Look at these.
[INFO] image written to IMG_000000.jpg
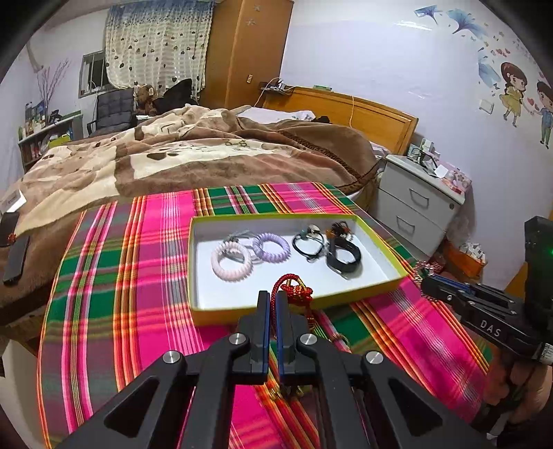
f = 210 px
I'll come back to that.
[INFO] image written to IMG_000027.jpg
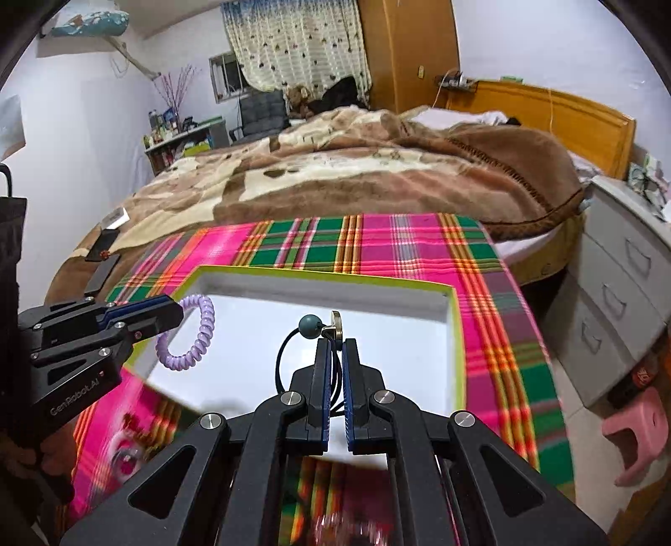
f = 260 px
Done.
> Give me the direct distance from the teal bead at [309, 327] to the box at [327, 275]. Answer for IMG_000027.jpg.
11.2 centimeters
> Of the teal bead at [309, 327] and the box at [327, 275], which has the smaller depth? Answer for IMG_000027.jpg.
the teal bead
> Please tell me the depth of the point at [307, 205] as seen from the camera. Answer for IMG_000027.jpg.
58.3 centimeters
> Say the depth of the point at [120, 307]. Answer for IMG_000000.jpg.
18.5 centimeters
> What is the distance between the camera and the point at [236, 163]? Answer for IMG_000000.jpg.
70.4 centimeters
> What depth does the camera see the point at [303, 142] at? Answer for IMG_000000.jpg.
95.7 centimeters
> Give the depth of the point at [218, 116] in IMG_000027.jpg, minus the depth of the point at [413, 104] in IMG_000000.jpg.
112.9 centimeters
